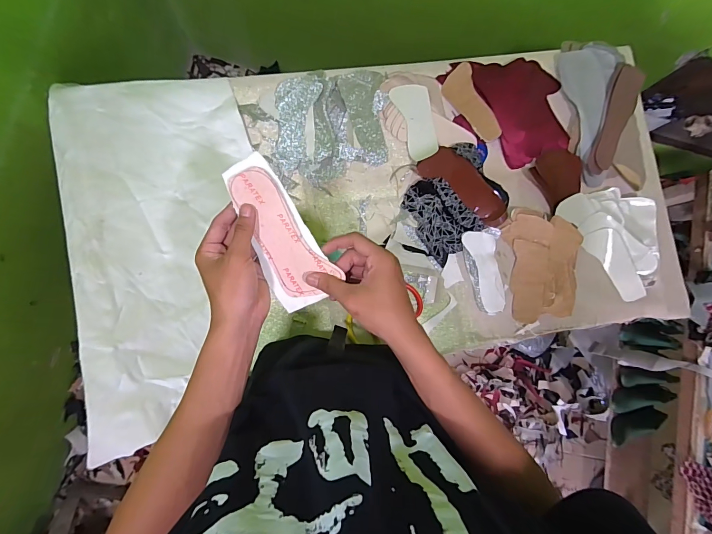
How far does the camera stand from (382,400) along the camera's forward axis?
1.202 ft

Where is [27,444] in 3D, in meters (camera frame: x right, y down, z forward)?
(-0.953, 0.514, 1.030)

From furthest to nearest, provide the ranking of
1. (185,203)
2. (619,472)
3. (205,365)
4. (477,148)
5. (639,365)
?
(619,472) > (639,365) > (477,148) > (185,203) > (205,365)

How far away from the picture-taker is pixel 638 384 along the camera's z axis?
4.041 feet

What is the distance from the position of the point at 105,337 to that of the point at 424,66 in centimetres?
82.2

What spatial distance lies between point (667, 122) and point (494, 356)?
3.440 feet

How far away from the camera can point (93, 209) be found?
0.62 meters

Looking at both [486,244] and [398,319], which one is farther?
[486,244]

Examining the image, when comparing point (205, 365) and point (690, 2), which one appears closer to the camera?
point (205, 365)

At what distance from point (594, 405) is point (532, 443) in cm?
31.7

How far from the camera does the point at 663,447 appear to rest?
52.15 inches

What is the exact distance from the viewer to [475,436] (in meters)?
0.37

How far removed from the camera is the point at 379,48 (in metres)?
1.25

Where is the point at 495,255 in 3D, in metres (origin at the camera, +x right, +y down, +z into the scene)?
(0.288, -0.024, 0.737)

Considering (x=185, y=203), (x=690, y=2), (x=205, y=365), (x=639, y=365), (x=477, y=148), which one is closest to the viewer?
(x=205, y=365)

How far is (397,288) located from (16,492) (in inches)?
54.02

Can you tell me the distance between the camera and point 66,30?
813 mm

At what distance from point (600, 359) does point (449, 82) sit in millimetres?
1343

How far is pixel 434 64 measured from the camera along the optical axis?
0.76 metres

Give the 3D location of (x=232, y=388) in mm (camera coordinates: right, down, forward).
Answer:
(-127, 125, 365)

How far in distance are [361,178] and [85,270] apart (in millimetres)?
522

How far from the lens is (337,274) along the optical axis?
413 mm

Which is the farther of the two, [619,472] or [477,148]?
[619,472]
